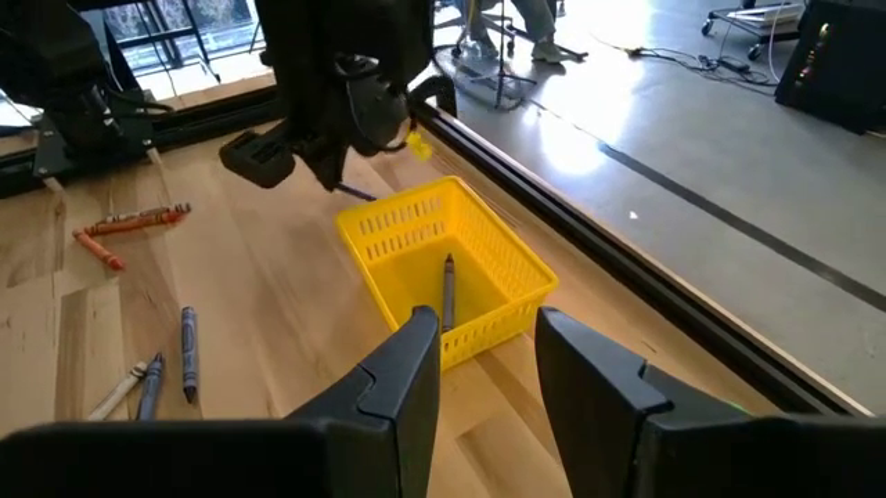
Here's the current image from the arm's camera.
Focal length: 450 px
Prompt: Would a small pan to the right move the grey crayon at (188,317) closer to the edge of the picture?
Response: yes

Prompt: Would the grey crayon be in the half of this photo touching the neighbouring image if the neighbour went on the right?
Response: no

